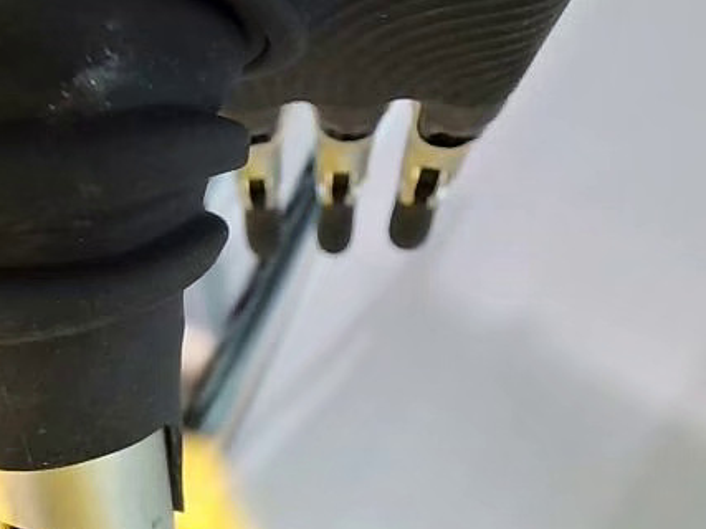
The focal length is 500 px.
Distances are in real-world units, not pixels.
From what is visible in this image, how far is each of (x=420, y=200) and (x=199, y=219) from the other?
10.1cm

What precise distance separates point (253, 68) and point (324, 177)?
0.081 metres

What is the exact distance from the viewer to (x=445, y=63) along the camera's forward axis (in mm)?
89

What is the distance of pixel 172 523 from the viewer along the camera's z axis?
7.2cm

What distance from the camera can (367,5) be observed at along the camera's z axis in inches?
3.02

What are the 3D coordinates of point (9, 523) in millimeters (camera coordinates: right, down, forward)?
(-46, 35, 58)

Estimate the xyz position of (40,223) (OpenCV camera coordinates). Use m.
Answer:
(-0.030, -0.004, 0.046)

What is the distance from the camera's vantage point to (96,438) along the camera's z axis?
0.190 ft

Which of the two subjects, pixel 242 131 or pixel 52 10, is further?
pixel 242 131

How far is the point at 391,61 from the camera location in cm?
8.8

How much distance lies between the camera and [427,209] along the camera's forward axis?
0.534 feet

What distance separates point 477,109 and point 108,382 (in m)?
0.078

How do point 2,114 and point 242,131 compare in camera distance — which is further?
point 242,131

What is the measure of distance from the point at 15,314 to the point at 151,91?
0.027m

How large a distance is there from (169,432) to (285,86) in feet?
0.205

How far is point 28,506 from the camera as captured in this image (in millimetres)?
57

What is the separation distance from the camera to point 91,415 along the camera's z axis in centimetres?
5.6

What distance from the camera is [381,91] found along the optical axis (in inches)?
3.77

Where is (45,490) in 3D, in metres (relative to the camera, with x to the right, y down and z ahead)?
(-0.040, 0.029, 0.057)
